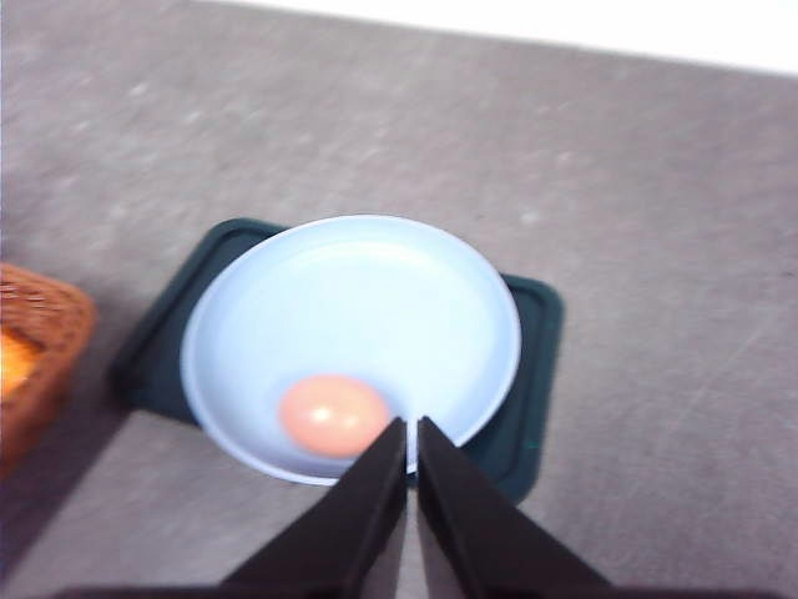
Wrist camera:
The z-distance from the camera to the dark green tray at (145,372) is 358 millimeters.
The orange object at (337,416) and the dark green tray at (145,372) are 146 millimeters apart.
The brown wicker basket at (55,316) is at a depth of 322 millimeters.
